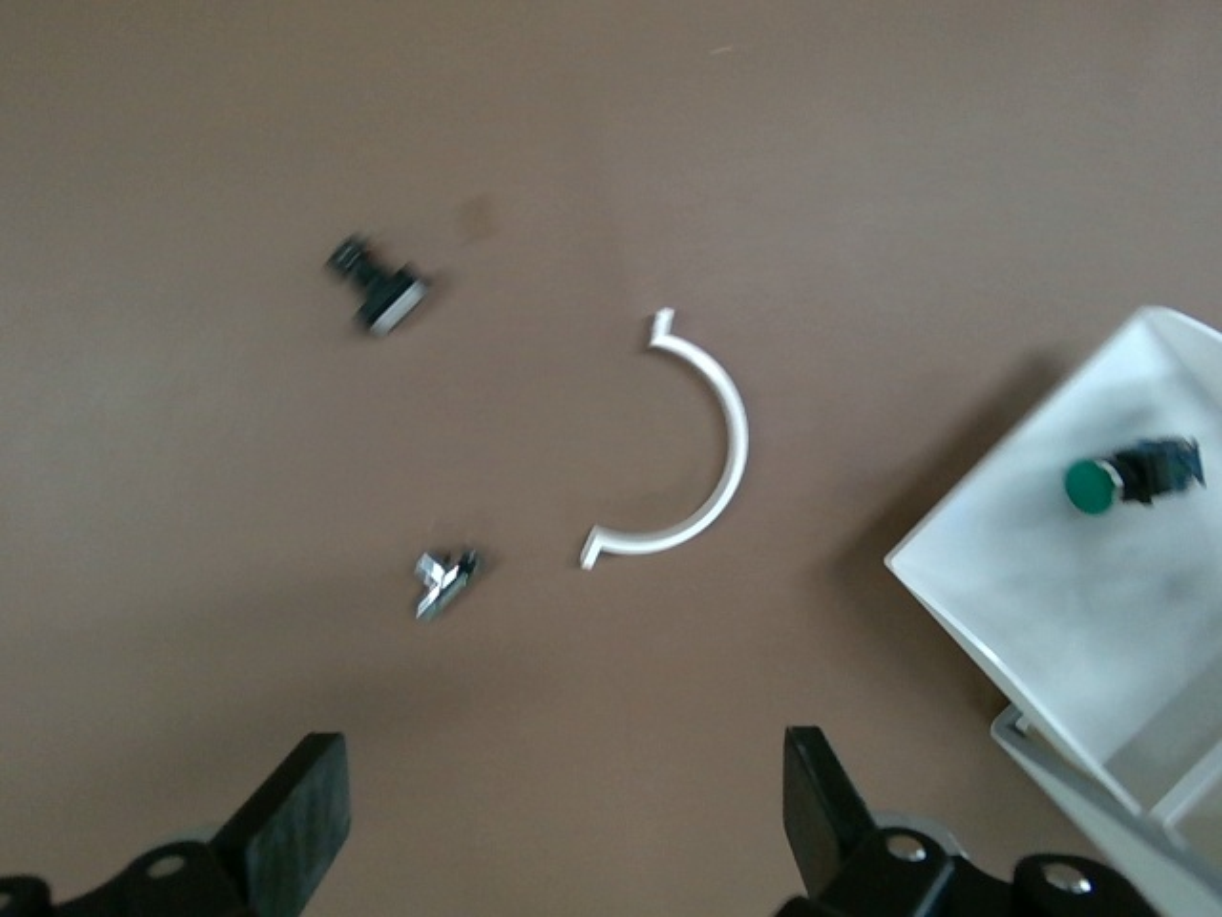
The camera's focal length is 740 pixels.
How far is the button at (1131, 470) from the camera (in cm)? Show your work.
Real span ~ 4.0 cm
Edge pixels: (1125, 447), (1142, 504)
Apparent span = sqrt((1142 - 1125)**2 + (504 - 447)**2) = 59 px
Depth = focal length * real span / apparent span = 740 * 4.0 / 59 = 50.2 cm
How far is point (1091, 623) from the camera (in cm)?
54.1
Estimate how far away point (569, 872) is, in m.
0.586
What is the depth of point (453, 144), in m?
0.523
